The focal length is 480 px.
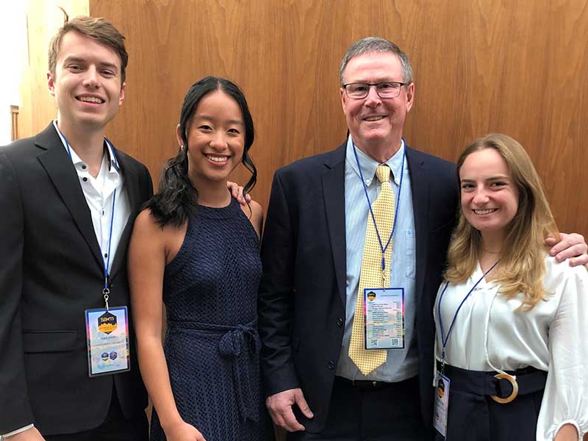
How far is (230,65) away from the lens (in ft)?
7.08

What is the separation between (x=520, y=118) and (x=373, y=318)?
1260mm

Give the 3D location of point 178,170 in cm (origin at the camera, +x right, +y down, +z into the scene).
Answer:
(-39, -17, 161)

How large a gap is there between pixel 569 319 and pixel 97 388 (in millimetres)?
1494

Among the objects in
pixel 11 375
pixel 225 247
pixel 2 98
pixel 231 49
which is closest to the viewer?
pixel 11 375

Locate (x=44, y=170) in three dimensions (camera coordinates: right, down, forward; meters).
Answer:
(-0.75, -0.15, 1.44)

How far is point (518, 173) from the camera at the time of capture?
1.61 meters

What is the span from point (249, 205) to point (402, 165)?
2.01 feet

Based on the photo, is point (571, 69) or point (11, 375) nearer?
point (11, 375)

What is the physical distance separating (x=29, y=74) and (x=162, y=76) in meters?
1.93

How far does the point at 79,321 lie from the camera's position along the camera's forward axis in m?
1.45

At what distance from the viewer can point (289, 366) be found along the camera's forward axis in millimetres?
1789

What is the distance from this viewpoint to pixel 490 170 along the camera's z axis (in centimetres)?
163

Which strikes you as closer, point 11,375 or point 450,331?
point 11,375

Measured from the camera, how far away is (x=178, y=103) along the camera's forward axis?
2151 millimetres

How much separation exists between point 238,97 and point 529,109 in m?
1.42

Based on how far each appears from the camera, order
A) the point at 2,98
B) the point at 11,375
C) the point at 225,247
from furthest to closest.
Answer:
the point at 2,98 → the point at 225,247 → the point at 11,375

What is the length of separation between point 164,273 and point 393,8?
1551mm

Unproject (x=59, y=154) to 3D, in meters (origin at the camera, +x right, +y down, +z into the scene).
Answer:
(-0.73, -0.20, 1.49)

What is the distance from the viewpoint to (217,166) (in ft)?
5.25

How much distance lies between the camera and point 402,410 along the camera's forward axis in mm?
1790

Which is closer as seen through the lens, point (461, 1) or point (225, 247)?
point (225, 247)

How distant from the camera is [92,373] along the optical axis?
147cm
